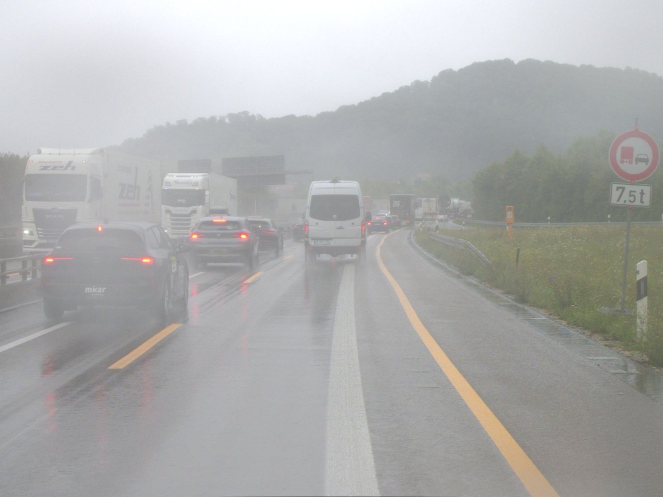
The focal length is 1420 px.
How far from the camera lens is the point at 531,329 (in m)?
20.6

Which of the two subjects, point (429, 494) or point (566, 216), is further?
point (566, 216)

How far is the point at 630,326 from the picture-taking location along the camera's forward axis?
60.4 feet

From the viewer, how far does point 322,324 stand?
44158 millimetres

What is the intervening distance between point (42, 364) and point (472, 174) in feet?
21.8

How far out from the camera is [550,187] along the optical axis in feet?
67.6

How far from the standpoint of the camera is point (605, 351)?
20.5 m

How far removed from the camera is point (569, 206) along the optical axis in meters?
20.6

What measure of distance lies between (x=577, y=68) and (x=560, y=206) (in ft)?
6.49

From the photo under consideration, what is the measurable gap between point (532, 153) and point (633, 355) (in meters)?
4.82

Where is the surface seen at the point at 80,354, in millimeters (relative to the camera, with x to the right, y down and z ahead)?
(-3407, 1428, 19240)

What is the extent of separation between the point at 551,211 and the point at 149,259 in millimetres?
5842

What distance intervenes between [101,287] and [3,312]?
1345 millimetres

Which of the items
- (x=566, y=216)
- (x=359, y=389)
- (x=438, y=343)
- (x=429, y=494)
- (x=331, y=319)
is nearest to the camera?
(x=429, y=494)

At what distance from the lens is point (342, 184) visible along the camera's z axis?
145 ft

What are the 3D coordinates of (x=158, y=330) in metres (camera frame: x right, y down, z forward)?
(-2.34, 1.11, 19.25)

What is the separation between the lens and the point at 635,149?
20.3 metres

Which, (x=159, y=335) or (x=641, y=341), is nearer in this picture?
(x=641, y=341)

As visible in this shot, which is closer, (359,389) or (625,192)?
(359,389)

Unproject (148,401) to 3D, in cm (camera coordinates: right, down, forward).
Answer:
(-248, 207, 1926)

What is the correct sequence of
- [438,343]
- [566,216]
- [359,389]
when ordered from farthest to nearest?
[566,216], [438,343], [359,389]

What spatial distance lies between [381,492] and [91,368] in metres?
11.9

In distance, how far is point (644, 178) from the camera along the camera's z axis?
66.7 feet
